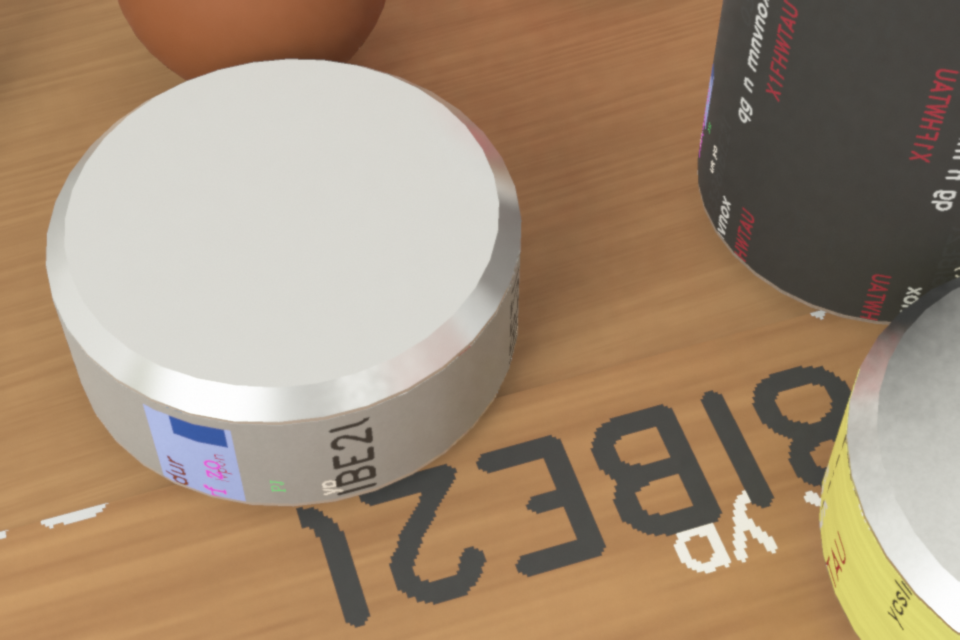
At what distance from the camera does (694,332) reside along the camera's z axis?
315mm

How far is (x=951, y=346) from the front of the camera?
0.879 ft

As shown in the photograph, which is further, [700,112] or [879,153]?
[700,112]

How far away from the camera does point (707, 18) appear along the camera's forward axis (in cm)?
36.9

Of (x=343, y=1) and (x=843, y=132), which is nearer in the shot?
(x=843, y=132)

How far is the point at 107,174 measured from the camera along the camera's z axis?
29.1 centimetres

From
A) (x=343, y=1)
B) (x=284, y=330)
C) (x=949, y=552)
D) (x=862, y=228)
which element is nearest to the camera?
(x=949, y=552)

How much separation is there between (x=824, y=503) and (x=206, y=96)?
13.6 cm

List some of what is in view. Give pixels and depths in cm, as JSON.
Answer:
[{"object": "can", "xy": [289, 280], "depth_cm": 27.6}]

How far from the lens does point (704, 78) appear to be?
14.08 inches

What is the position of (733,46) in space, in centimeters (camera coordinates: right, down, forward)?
(4.6, -4.9, 29.1)

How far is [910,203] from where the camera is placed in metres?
0.282

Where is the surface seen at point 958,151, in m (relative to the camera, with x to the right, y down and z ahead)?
(0.081, -0.028, 0.271)

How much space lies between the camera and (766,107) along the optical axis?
0.939ft

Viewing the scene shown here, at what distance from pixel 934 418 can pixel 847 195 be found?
4.7 cm

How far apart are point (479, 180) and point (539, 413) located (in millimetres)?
46

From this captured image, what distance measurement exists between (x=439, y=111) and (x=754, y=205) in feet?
0.204

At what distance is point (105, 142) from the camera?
0.971 feet
